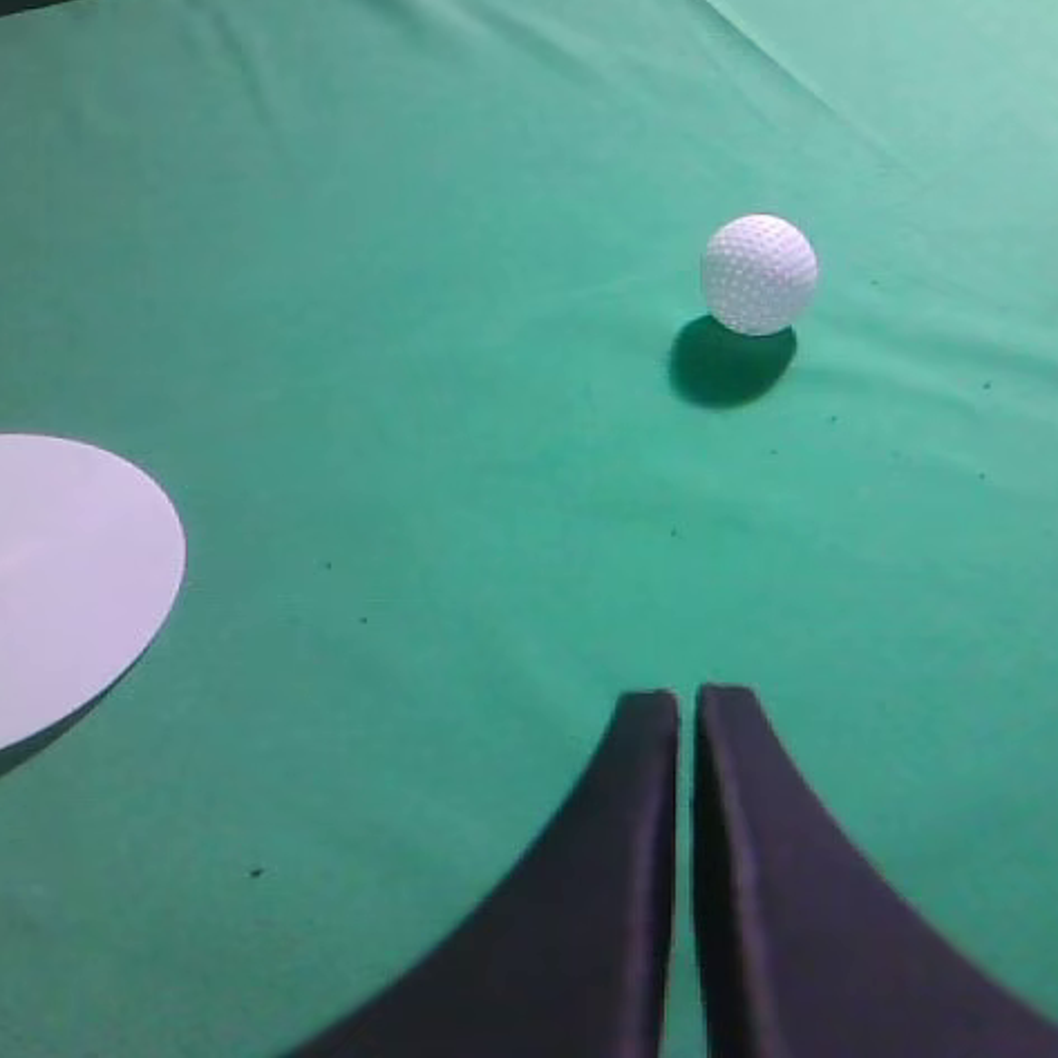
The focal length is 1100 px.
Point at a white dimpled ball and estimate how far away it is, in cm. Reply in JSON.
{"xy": [757, 265], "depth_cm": 35.7}
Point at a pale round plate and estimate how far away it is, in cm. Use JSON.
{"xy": [68, 537], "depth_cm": 32.4}
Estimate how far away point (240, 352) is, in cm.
38.7
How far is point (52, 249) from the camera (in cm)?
43.1
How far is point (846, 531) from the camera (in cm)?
32.6
